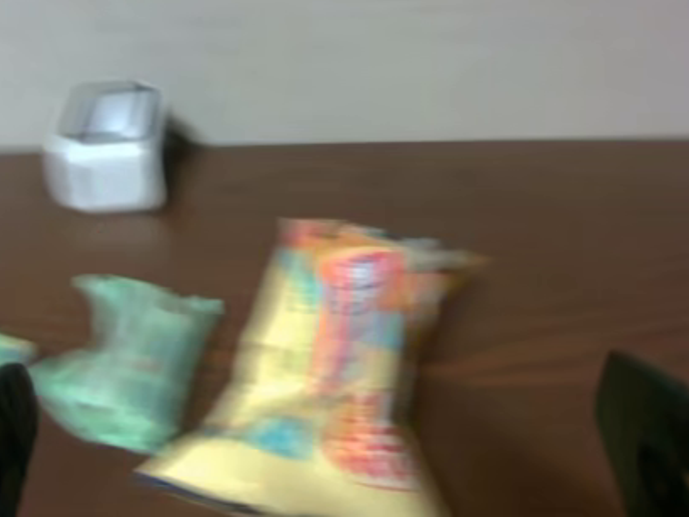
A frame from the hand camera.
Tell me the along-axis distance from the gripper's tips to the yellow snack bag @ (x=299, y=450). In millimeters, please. roughly 90mm
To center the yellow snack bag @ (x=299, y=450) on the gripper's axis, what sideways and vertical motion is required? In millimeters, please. left by 4mm and down by 110mm
